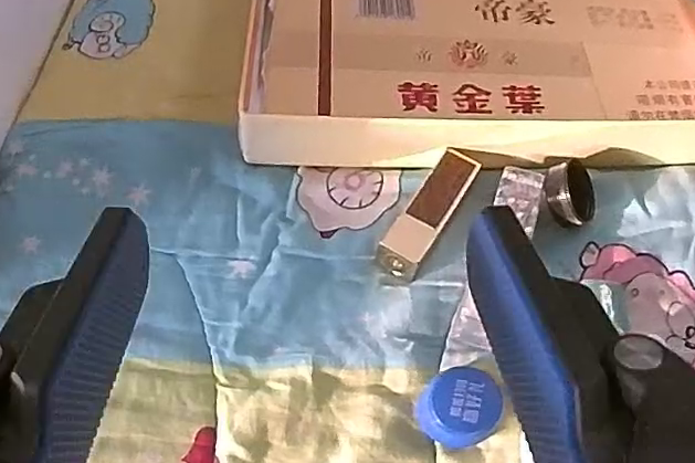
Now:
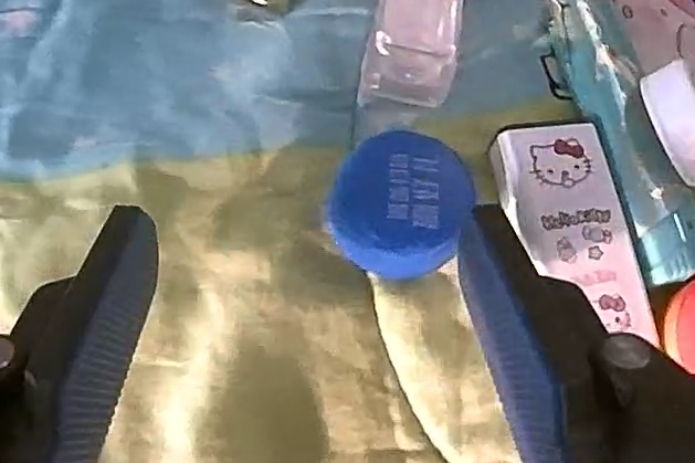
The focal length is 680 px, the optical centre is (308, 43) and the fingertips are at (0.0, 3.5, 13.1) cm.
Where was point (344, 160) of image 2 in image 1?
[431, 379]
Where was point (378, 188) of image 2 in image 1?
[447, 397]
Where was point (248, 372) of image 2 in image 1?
out of view
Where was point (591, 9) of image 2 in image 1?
[609, 292]
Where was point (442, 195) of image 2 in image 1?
[482, 405]
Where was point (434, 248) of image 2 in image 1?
[473, 432]
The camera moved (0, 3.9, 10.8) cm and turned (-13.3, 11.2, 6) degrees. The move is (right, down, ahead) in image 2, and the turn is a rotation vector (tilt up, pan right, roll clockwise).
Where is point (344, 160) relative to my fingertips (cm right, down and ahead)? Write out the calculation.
Same point in image 1: (431, 379)
Lens distortion: too large to triangulate
Depth by eye ~ 13.1 cm
Right of the camera = (x - centre x) * depth / focal length = (344 - 308) * 13.1 / 680 = 0.7 cm
Down from the camera = (y - centre y) * depth / focal length = (160 - 43) * 13.1 / 680 = 2.3 cm
Offset = (right, down, depth) - fingertips = (0.7, 2.3, 13.1) - (0.0, 3.5, 13.1) = (0.7, -1.2, 0.0) cm
Would the fingertips close on that exact spot? maybe
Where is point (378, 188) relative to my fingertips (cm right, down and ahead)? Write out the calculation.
Same point in image 1: (447, 397)
Lens distortion: too large to triangulate
Depth by eye ~ 12.5 cm
Right of the camera = (x - centre x) * depth / focal length = (378 - 308) * 12.5 / 680 = 1.3 cm
Down from the camera = (y - centre y) * depth / focal length = (188 - 43) * 12.5 / 680 = 2.7 cm
Offset = (right, down, depth) - fingertips = (1.3, 2.7, 12.5) - (0.0, 3.5, 13.1) = (1.3, -0.8, -0.6) cm
Would the fingertips close on that exact spot? yes
